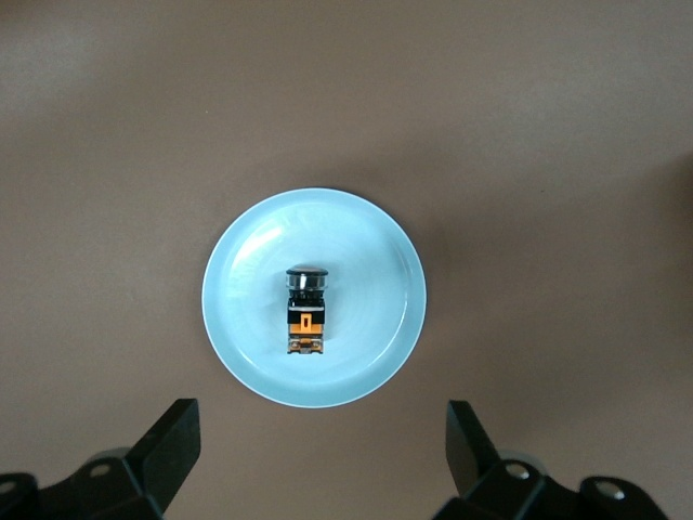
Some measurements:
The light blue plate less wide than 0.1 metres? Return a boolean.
False
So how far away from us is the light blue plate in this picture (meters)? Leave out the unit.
0.353
